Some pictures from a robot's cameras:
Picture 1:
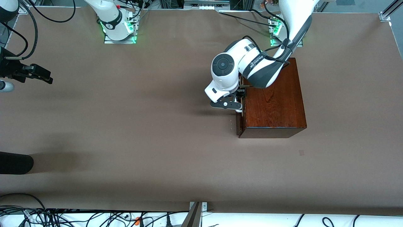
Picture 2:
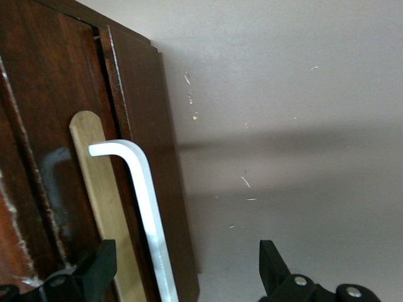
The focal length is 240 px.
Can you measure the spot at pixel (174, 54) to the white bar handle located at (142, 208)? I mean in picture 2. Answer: 0.188 m.
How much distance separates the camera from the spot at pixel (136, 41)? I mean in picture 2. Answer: 0.216 m.
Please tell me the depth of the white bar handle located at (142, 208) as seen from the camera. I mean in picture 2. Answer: 0.161 m.
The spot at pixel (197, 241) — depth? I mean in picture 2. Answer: 0.336 m.
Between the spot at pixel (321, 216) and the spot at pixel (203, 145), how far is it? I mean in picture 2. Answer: 0.168 m.
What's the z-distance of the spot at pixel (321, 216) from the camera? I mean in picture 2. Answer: 0.297 m.
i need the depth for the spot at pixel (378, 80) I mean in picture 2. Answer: 0.248 m.
